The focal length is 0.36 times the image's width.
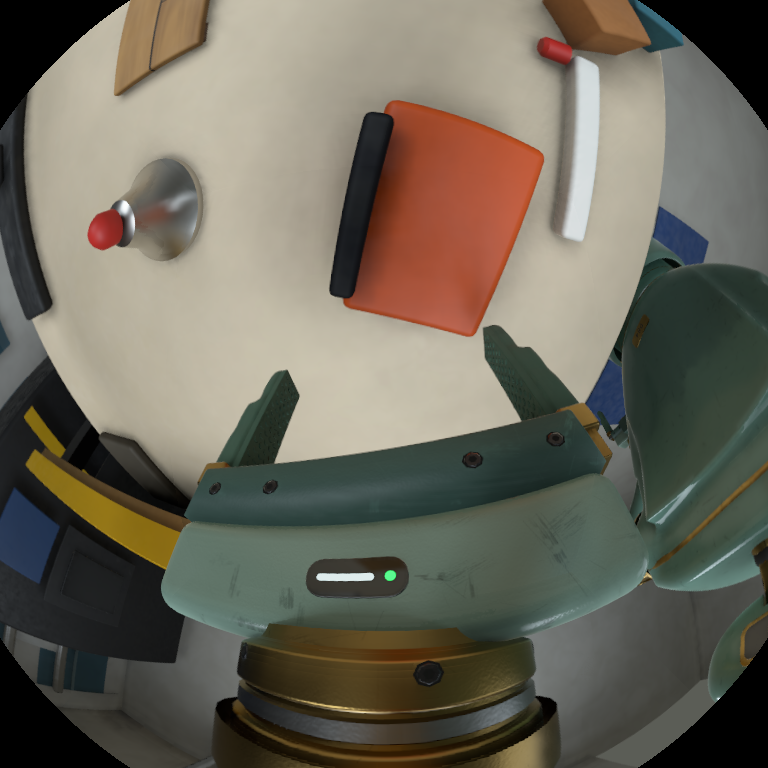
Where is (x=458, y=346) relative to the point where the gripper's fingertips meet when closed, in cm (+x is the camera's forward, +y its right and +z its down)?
(9.5, 6.8, -2.3)

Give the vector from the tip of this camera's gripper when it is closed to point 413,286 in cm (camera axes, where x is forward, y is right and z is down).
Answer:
(0.1, 1.6, -4.5)

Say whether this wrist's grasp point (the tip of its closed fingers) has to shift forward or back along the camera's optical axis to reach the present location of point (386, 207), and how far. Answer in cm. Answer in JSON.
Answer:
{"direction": "back", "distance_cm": 2.8}

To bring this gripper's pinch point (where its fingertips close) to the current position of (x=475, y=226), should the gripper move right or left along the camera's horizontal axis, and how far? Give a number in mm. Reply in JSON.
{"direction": "right", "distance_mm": 49}

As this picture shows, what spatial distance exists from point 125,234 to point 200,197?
6.9cm

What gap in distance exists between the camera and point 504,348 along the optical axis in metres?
0.117

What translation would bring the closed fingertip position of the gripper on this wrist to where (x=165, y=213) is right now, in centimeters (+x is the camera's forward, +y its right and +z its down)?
(-1.2, -17.2, -12.2)

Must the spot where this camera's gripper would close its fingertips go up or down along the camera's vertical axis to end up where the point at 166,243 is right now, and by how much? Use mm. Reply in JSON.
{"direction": "up", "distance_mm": 108}

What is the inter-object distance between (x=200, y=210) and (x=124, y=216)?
2.66 inches

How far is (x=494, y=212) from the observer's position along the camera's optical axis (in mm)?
121

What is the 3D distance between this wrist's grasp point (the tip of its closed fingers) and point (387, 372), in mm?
119

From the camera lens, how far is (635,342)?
338 mm

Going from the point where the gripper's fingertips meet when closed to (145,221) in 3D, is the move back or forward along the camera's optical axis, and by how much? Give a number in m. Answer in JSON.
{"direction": "back", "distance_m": 0.024}

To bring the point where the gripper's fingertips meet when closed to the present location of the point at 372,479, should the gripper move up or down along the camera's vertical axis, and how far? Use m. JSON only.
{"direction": "down", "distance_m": 0.033}

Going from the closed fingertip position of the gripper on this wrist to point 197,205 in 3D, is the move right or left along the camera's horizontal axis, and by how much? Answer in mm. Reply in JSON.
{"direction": "left", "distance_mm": 153}

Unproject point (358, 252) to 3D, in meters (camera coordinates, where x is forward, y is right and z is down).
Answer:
(0.126, -0.013, -0.065)

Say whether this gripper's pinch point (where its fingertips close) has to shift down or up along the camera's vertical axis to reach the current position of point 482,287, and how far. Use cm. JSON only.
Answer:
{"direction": "up", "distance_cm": 4.5}

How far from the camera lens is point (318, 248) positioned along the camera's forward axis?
0.640ft

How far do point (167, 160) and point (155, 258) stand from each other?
0.094 metres

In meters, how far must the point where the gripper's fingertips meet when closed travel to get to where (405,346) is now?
0.103
